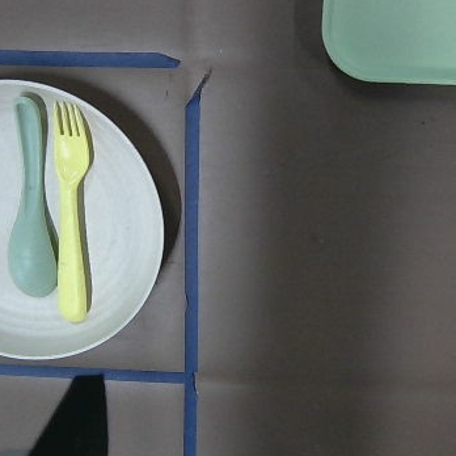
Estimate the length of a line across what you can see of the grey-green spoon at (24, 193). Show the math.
Physical size ≈ 14.7 cm
Endpoints: (15, 100), (35, 296)
Apparent size = √((35 − 15)² + (296 − 100)²) = 197 px
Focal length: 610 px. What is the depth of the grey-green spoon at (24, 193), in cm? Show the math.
Depth = focal length × physical size / apparent size = 610 × 14.7 / 197 = 45.5 cm
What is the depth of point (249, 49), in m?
0.408
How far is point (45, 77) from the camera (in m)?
0.424
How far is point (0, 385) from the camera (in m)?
0.496
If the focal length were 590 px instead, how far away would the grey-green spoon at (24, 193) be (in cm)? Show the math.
Depth = focal length × physical size / apparent size = 590 × 14.7 / 197 = 44.0 cm
